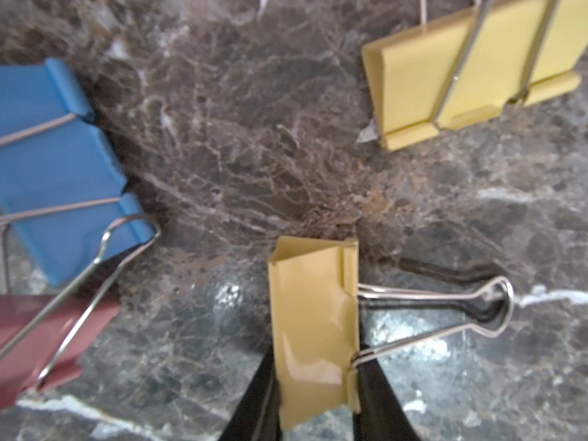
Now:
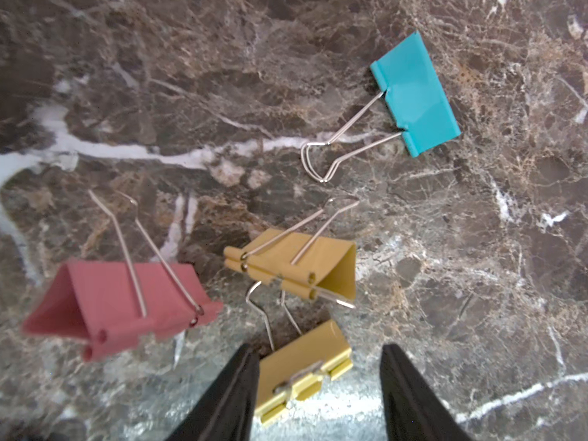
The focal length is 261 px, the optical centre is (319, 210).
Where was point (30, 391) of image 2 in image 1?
[71, 1]
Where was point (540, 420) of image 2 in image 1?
out of view
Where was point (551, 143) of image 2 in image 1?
out of view
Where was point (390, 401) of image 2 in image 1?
on the gripper
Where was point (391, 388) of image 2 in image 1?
on the gripper
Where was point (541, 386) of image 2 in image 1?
out of view
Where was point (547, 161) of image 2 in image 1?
out of view
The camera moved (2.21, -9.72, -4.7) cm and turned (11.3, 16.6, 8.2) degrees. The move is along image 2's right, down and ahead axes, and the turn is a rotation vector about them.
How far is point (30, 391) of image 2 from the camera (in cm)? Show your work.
Same point in image 1: (71, 1)
Lens distortion: small, but non-square pixels can throw off triangulation
Depth ≈ 10.3 cm
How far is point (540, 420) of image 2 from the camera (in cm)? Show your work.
Same point in image 1: out of view, so can't triangulate
Depth ≈ 18.9 cm
